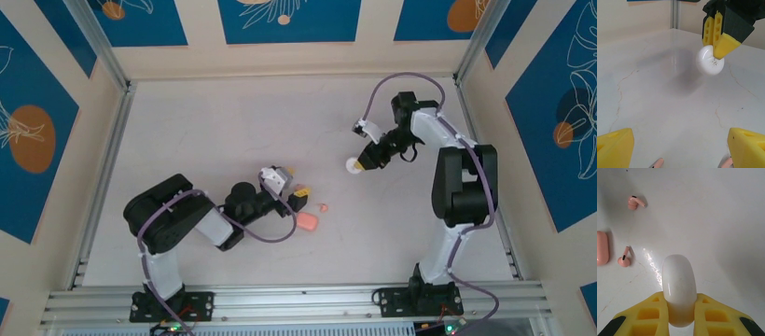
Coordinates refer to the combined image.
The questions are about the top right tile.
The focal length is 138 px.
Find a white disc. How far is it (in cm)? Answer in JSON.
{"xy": [709, 61], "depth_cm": 21.0}
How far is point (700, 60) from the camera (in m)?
0.208
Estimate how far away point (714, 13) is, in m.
0.221
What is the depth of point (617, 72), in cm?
33.0
